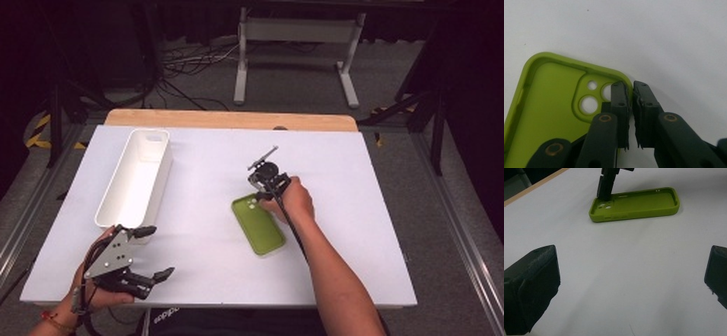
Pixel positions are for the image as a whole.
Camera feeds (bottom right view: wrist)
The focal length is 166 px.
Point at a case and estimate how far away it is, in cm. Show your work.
Position in the image: (642, 203)
Endpoints: (590, 209), (679, 200)
Apparent size = sqrt((679 - 590)^2 + (209 - 200)^2) = 89 px
Real size ≈ 15.5 cm
Distance = focal length * real size / apparent size = 166 * 15.5 / 89 = 28.9 cm
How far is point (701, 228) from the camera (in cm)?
23.7
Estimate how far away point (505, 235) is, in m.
0.314
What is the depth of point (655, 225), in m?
0.259
